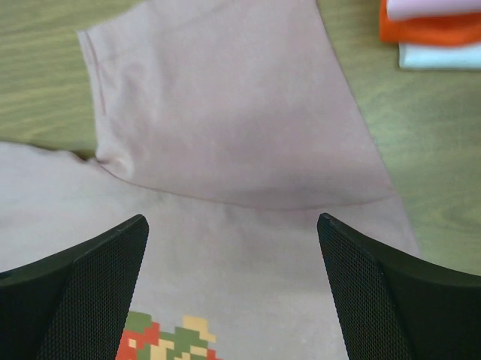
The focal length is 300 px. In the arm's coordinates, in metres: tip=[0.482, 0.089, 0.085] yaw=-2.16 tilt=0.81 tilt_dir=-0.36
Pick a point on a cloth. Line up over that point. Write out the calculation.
Cloth: pixel (415, 56)
Going straight down, the gripper lands at: (255, 200)
Offset right in the picture ≈ 0.098 m
Offset up in the picture ≈ 0.089 m
Picture right, in the arm's axes = (cos(yaw), sin(yaw)) = (cos(-2.16), sin(-2.16)) = (-0.556, -0.831)
Picture up, in the arm's axes = (-sin(yaw), cos(yaw)) = (0.831, -0.556)
Move = offset right * picture right + offset up * picture up = 0.098 * (-0.556, -0.831) + 0.089 * (0.831, -0.556) = (0.019, -0.131) m
Target = tip + move = (0.482, 0.089) + (0.019, -0.131) = (0.501, -0.042) m
Length of the move = sqrt(0.019^2 + (-0.131)^2) = 0.132 m
Lined up already (within 0.02 m)? 0.132 >= 0.02, so no
